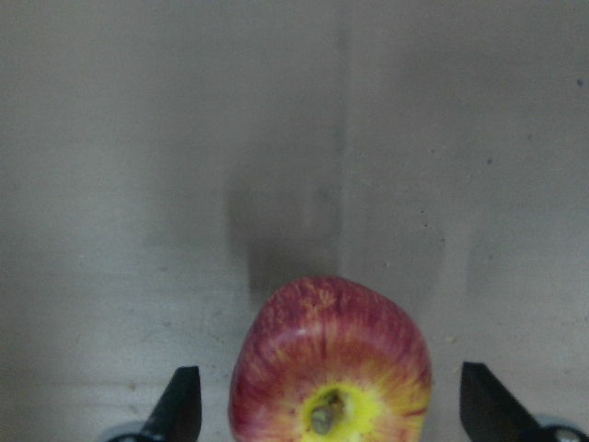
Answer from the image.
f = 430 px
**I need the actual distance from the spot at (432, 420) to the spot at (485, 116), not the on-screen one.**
13.5 cm

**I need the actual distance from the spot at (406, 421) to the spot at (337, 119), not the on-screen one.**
11.3 cm

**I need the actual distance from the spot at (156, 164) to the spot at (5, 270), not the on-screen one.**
7.9 cm

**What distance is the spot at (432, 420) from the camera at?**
19.2 cm

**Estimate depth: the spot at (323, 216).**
17.9 cm

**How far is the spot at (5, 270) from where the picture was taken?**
17.9 cm

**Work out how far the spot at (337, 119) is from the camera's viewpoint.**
17.4 cm

